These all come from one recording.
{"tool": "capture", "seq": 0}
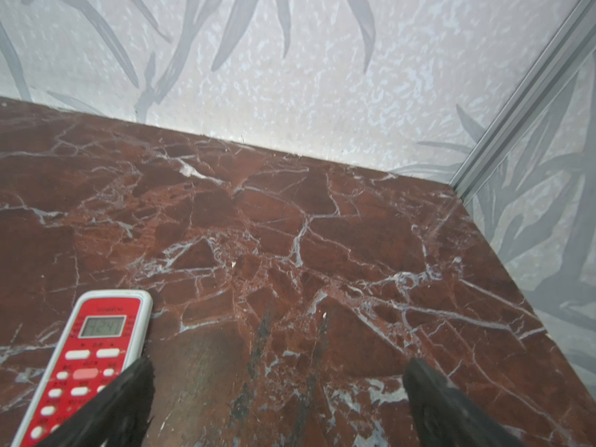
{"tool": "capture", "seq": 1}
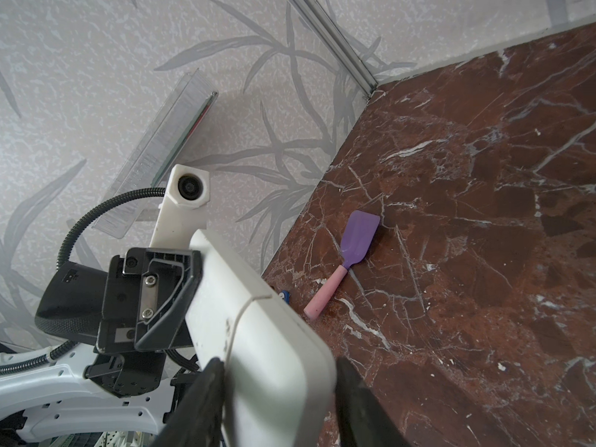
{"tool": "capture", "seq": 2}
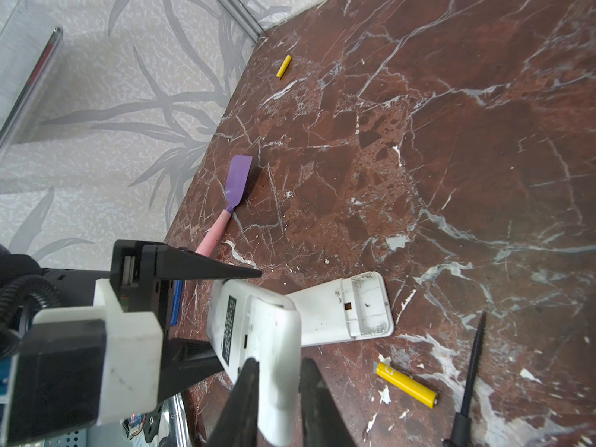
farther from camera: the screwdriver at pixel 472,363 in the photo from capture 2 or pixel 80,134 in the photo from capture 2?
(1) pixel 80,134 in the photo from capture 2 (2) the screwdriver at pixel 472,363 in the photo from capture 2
(1) pixel 80,134 in the photo from capture 2
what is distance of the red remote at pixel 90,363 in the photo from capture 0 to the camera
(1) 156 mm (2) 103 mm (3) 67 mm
(1) 156 mm
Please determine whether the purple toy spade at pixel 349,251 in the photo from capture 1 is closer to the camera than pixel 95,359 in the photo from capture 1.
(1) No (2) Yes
(1) No
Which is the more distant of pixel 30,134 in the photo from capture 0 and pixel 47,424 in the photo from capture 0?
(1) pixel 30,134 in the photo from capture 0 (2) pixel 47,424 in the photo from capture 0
(1) pixel 30,134 in the photo from capture 0
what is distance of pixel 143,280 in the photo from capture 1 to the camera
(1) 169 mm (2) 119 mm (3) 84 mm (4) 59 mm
(1) 169 mm
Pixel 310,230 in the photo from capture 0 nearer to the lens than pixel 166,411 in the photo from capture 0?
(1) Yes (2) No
(2) No
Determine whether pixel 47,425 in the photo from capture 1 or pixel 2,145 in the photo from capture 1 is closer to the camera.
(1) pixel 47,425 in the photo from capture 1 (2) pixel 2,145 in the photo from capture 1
(1) pixel 47,425 in the photo from capture 1
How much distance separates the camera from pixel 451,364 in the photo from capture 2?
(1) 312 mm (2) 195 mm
(2) 195 mm
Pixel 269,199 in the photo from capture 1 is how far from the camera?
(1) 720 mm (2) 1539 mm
(1) 720 mm
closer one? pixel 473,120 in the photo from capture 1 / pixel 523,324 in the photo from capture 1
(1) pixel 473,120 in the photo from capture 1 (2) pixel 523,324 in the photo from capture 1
(2) pixel 523,324 in the photo from capture 1
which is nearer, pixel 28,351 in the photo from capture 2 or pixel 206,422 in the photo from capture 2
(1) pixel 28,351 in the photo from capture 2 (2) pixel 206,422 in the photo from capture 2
(1) pixel 28,351 in the photo from capture 2
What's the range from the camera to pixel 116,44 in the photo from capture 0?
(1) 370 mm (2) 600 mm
(1) 370 mm
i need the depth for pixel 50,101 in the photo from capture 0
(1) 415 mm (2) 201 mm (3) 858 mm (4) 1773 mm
(1) 415 mm
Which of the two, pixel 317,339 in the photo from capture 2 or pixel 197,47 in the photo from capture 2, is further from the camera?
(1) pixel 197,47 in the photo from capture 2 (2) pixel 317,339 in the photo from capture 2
(1) pixel 197,47 in the photo from capture 2
